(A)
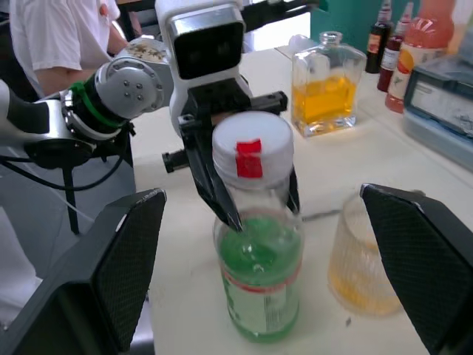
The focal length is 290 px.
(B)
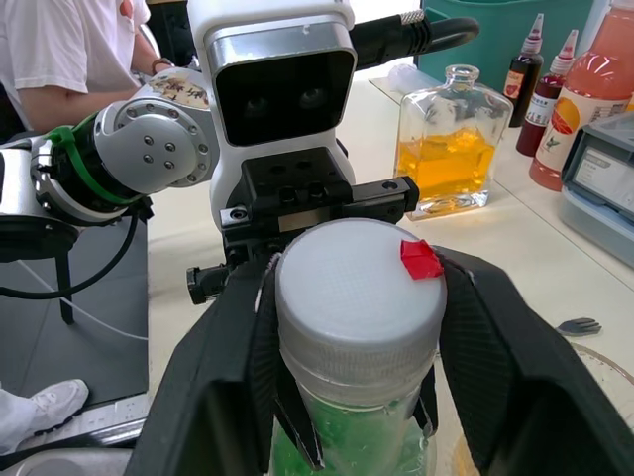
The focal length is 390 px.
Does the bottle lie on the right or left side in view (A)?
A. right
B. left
A
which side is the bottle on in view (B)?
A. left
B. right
B
